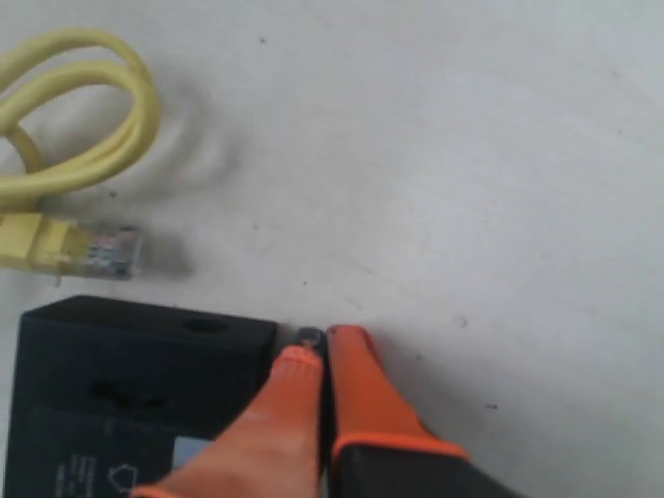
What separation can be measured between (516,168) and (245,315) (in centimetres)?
7.6

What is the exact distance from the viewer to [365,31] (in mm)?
125

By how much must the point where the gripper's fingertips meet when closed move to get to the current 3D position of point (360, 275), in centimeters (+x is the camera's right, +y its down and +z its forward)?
(0.8, -2.0, 0.7)

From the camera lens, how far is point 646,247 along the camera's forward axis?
0.403ft

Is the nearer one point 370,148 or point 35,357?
point 35,357

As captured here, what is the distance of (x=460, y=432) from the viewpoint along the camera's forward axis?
12.7cm

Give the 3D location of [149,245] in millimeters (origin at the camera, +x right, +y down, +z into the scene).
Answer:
(-46, 4, 130)

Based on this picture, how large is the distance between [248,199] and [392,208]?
36 millimetres

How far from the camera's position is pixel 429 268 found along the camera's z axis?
12.6cm

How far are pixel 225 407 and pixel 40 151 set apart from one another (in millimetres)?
81

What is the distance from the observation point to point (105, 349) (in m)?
0.104

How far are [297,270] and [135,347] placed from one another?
42mm

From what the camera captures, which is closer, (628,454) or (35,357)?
(35,357)

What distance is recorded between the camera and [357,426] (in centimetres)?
7.6

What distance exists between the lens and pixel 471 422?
0.415ft

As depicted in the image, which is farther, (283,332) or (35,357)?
(283,332)

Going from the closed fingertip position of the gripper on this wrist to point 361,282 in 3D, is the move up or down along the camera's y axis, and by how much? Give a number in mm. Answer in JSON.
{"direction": "up", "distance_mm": 19}

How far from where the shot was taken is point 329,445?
103 mm

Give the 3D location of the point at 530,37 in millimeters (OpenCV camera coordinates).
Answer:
(48, -45, 123)

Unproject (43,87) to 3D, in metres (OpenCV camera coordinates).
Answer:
(-0.061, -0.030, 0.110)

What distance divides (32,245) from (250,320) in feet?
0.166

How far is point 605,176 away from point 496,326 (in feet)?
0.144

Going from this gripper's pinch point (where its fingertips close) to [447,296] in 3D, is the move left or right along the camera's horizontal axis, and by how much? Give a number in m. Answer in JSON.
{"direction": "right", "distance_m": 0.029}

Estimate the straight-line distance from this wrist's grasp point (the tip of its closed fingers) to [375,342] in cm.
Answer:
1.4

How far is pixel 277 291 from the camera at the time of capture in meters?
0.128
